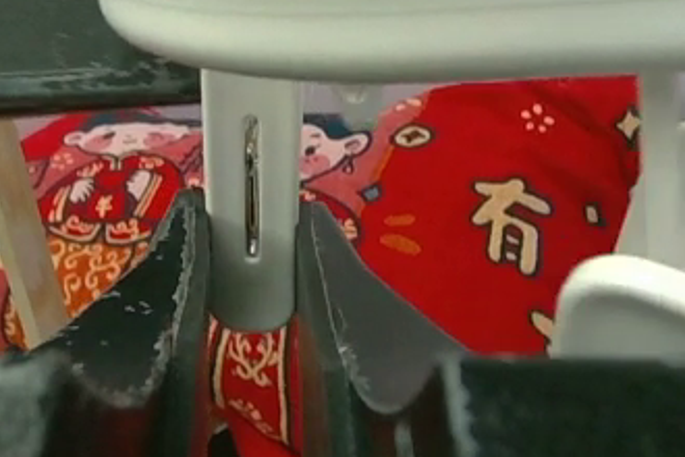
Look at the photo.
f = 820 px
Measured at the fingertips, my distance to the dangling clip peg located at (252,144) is three centimetres.
